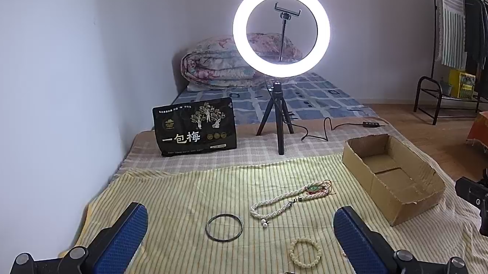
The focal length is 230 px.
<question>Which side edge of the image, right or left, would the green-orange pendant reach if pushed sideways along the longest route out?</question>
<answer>Left.</answer>
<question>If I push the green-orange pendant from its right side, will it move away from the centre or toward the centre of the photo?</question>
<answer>Toward the centre.</answer>
